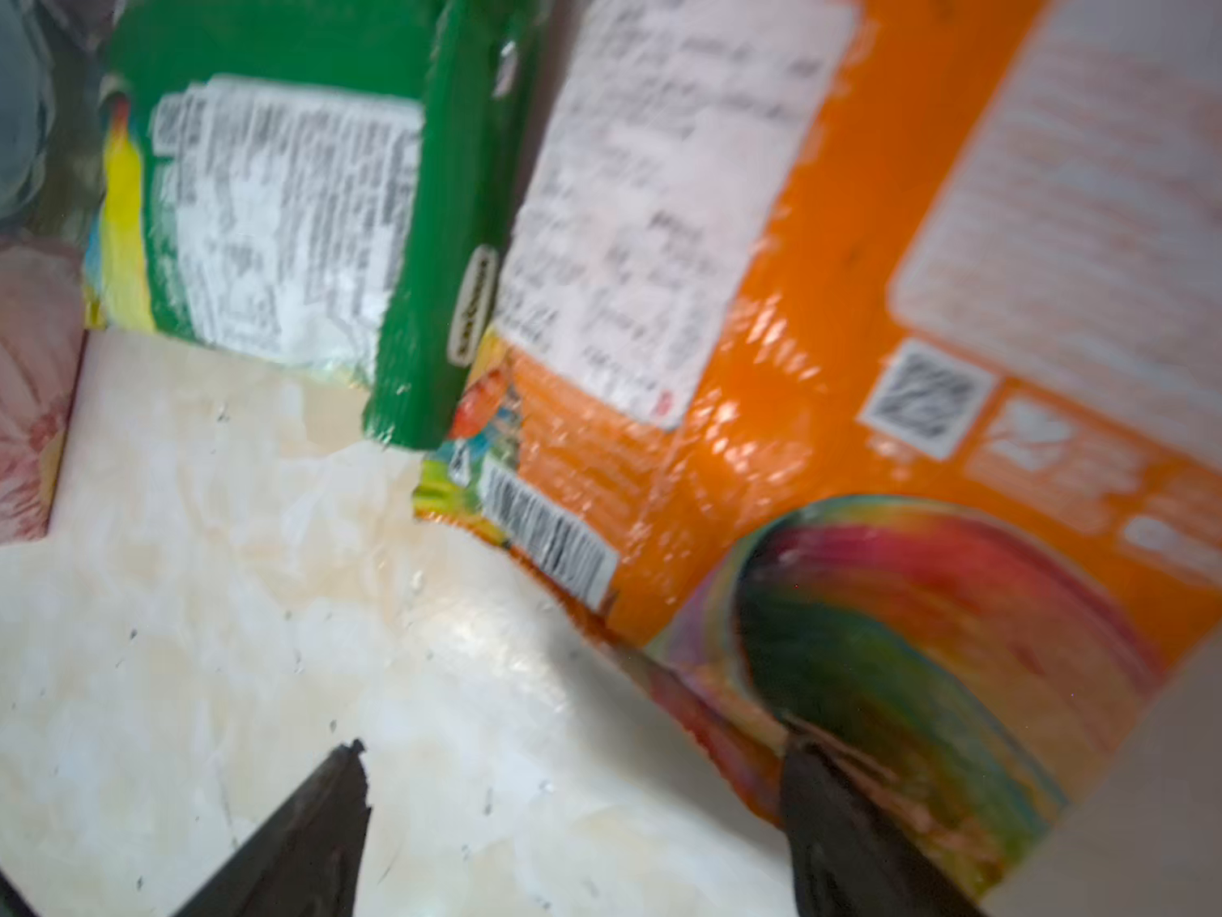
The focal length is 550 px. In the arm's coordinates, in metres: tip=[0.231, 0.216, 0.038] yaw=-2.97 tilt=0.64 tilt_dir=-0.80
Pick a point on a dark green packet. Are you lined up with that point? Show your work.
Dark green packet: at (436, 211)
Spot straight below the gripper: (613, 710)
Offset right in the image: about -0.026 m
Offset up in the image: about 0.097 m
Image right, in the arm's axes = (cos(yaw), sin(yaw)) = (cos(-2.97), sin(-2.97)) = (-0.985, -0.171)
Image up, in the arm's axes = (-sin(yaw), cos(yaw)) = (0.171, -0.985)
Move = offset right * image right + offset up * image up = -0.026 * (-0.985, -0.171) + 0.097 * (0.171, -0.985) = (0.042, -0.091) m
New position = tip + move = (0.231, 0.216) + (0.042, -0.091) = (0.273, 0.125) m
Length of the move = sqrt(0.042^2 + (-0.091)^2) = 0.100 m
Lined up (within 0.02 m)? 0.100 >= 0.02, so no
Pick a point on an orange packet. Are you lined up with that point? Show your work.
Orange packet: at (865, 422)
Spot straight below the gripper: (613, 710)
Offset right in the image: about 0.048 m
Offset up in the image: about 0.054 m
Image right, in the arm's axes = (cos(yaw), sin(yaw)) = (cos(-2.97), sin(-2.97)) = (-0.985, -0.171)
Image up, in the arm's axes = (-sin(yaw), cos(yaw)) = (0.171, -0.985)
Move = offset right * image right + offset up * image up = 0.048 * (-0.985, -0.171) + 0.054 * (0.171, -0.985) = (-0.038, -0.061) m
New position = tip + move = (0.231, 0.216) + (-0.038, -0.061) = (0.193, 0.155) m
Length of the move = sqrt((-0.038)^2 + (-0.061)^2) = 0.072 m
Lined up (within 0.02 m)? 0.072 >= 0.02, so no
